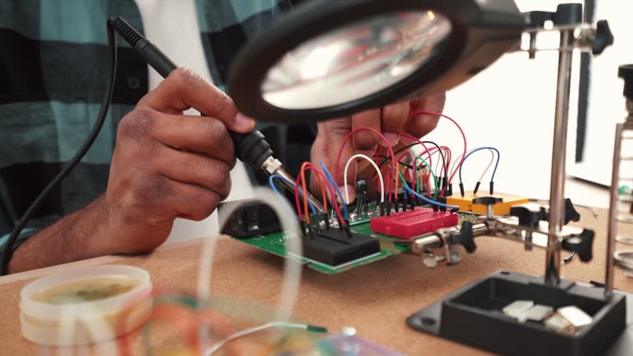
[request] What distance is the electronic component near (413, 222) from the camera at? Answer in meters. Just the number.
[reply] 0.408
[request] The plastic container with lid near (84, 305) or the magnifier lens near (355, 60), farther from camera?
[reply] plastic container with lid
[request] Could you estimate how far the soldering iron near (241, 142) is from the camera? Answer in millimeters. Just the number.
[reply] 452
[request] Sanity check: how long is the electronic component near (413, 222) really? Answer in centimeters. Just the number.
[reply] 5.7
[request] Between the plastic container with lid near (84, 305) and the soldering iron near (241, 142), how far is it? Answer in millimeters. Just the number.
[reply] 173
